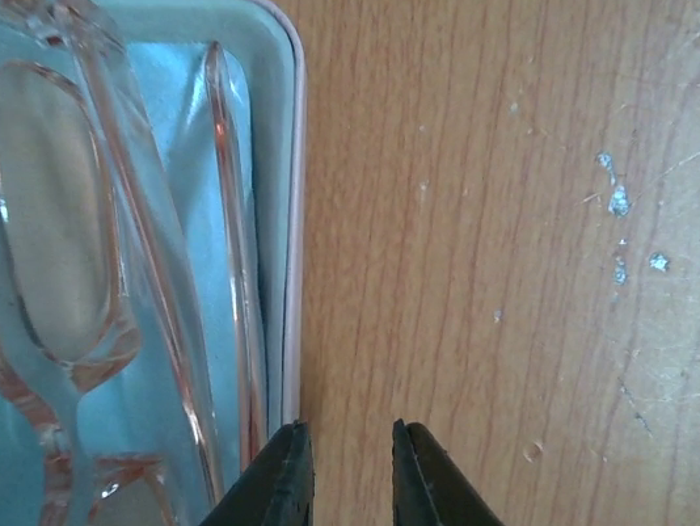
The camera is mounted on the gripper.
<question>So how far away from us is the point at (x=292, y=232) in this picture (inches)?</question>
<answer>about 4 inches</answer>
<question>camera to the point at (x=660, y=455) distance pls
Report lengths in inches.</question>
<answer>about 5 inches</answer>
<question>How much distance separates the camera from the point at (x=416, y=34) (inches)?</question>
<answer>about 4 inches</answer>
